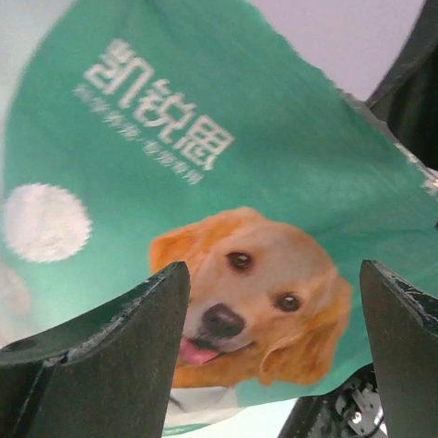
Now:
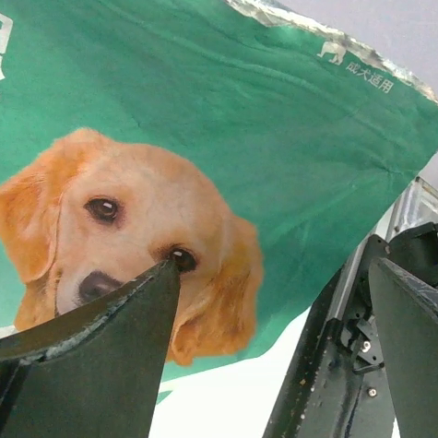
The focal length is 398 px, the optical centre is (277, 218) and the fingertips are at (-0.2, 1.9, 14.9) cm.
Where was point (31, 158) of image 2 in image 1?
[199, 218]
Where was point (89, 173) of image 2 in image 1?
[238, 236]
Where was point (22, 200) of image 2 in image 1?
[179, 244]
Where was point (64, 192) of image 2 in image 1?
[214, 244]
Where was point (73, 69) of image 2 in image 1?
[256, 173]
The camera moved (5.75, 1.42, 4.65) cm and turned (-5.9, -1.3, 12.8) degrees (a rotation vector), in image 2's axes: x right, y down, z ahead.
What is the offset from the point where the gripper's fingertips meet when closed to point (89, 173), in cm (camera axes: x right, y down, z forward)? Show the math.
In image 1: (238, 236)
Lens distortion: small
With the camera's turn undone = (238, 236) rotated by (5.9, 1.3, -12.8) degrees = (247, 203)
Disparity in x = 247 - 89 = 158 px
Pixels from centre = 247 - 277 = -30 px
Depth = (focal length * move right - pixels from centre * move ahead) / disparity = (398 * 5.75 - (-30) * 4.65) / 158 = (2288.5 - (-139.5)) / 158 = 2428 / 158 = 15.4 cm
Right of the camera = (x - centre x) * depth / focal length = (89 - 277) * 15.4 / 398 = -7.3 cm
Down from the camera = (y - centre y) * depth / focal length = (173 - 218) * 15.4 / 398 = -1.7 cm
Offset = (right, down, depth) - fingertips = (-7.3, -1.7, 15.4) - (-0.2, 1.9, 14.9) = (-7.1, -3.6, 0.5) cm
Between the fingers? no
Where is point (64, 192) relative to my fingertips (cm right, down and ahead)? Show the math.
In image 1: (214, 244)
Lens distortion: small
With the camera's turn undone = (214, 244) rotated by (5.9, 1.3, -12.8) degrees = (226, 216)
Disparity in x = 226 - 64 = 162 px
Pixels from centre = 226 - 277 = -51 px
Depth = (focal length * move right - pixels from centre * move ahead) / disparity = (398 * 5.75 - (-51) * 4.65) / 162 = (2288.5 - (-237.15)) / 162 = 2525.65 / 162 = 15.6 cm
Right of the camera = (x - centre x) * depth / focal length = (64 - 277) * 15.6 / 398 = -8.3 cm
Down from the camera = (y - centre y) * depth / focal length = (192 - 218) * 15.6 / 398 = -1.0 cm
Offset = (right, down, depth) - fingertips = (-8.3, -1.0, 15.6) - (-0.2, 1.9, 14.9) = (-8.1, -2.9, 0.7) cm
Between the fingers? no
